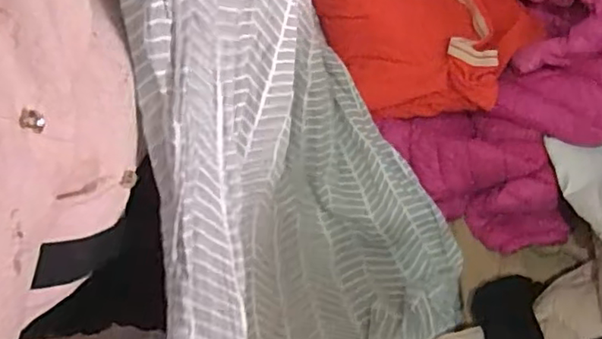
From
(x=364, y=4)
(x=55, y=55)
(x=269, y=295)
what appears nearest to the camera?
(x=55, y=55)

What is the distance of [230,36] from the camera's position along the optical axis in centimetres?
47.3

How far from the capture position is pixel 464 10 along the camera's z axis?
74.5 cm

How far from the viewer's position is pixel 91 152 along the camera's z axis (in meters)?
0.35

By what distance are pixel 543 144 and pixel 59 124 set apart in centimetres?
57.6

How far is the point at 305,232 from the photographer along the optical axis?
2.386ft

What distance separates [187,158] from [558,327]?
45.0 cm

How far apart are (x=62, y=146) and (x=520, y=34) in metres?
0.58

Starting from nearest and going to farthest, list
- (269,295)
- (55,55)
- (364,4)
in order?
(55,55)
(269,295)
(364,4)

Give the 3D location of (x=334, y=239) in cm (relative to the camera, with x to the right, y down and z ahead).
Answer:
(4.5, 8.1, 75.4)

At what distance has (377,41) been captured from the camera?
74.2 cm

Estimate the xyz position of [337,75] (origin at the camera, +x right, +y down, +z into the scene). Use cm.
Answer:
(4.9, -12.1, 76.5)

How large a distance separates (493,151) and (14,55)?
0.56m

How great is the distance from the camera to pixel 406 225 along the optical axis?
2.390 ft

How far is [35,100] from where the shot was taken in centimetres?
28.6

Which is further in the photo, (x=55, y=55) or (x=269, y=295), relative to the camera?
(x=269, y=295)

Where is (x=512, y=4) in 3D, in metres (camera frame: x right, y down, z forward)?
(0.275, -0.214, 0.740)

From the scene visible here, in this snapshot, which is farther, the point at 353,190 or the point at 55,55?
the point at 353,190

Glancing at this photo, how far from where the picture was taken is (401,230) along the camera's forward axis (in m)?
0.73

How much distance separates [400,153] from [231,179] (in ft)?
1.02

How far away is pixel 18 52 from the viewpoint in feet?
0.90

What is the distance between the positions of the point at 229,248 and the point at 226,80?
0.425 ft
